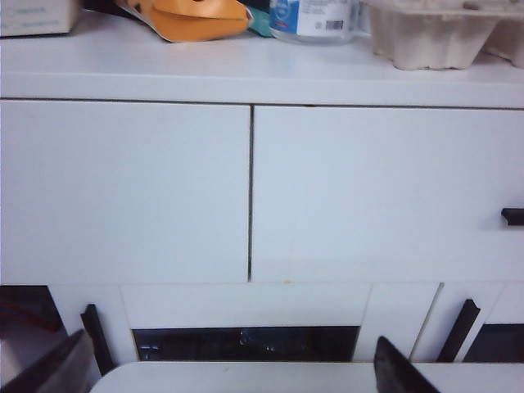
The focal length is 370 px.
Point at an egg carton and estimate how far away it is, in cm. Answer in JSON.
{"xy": [430, 32], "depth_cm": 26.8}
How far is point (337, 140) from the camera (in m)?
0.28
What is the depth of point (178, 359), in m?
0.44
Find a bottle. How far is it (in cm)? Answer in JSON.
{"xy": [315, 19], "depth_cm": 32.7}
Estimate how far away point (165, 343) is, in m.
0.43
